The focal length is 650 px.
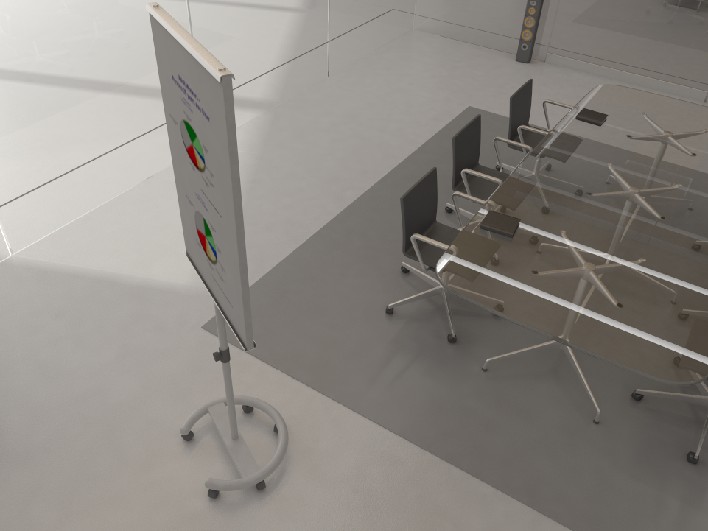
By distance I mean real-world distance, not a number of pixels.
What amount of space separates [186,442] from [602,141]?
129 inches

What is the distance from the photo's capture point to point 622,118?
472cm

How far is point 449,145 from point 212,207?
3.92m

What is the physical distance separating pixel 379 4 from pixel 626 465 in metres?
5.65

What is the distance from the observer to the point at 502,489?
3.16 meters

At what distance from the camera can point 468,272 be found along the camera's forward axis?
3299 millimetres

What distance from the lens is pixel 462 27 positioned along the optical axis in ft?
25.5

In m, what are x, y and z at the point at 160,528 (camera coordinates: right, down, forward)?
(-0.87, 1.18, 2.94)

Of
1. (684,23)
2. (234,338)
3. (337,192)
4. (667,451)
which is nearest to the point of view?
(667,451)

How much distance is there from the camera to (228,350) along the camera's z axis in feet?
9.22

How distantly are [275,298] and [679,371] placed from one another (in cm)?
233

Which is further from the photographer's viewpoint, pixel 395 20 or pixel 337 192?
pixel 395 20

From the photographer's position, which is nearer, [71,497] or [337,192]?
[71,497]

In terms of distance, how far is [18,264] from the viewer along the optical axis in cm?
433

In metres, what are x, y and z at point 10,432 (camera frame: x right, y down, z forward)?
(-1.74, 0.85, 3.30)

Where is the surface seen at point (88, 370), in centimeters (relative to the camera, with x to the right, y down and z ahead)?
(-149, 59, 364)

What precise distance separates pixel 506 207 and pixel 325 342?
1318 mm

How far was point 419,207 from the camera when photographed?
387 centimetres

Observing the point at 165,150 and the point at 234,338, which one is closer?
the point at 234,338

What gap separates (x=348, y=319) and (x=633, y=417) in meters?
1.69

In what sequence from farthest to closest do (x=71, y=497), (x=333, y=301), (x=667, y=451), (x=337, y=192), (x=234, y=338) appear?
(x=337, y=192)
(x=333, y=301)
(x=234, y=338)
(x=667, y=451)
(x=71, y=497)

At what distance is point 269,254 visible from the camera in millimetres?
4512

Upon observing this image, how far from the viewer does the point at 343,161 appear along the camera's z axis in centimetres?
553
